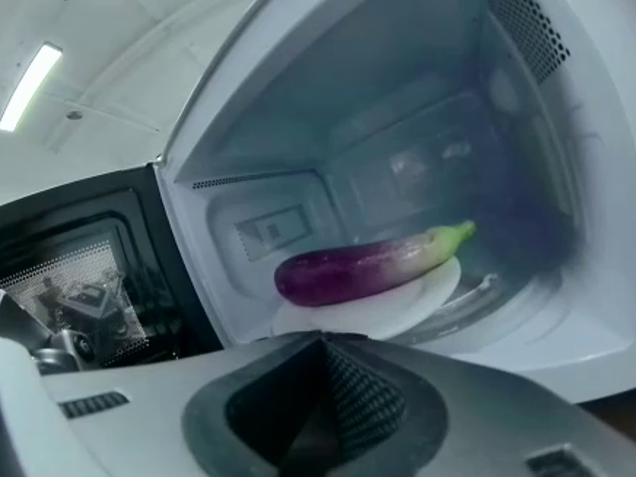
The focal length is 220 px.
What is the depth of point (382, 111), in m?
0.27
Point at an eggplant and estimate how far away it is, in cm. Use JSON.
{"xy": [343, 273], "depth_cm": 14.7}
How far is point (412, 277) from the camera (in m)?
0.14
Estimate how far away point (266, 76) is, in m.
0.11
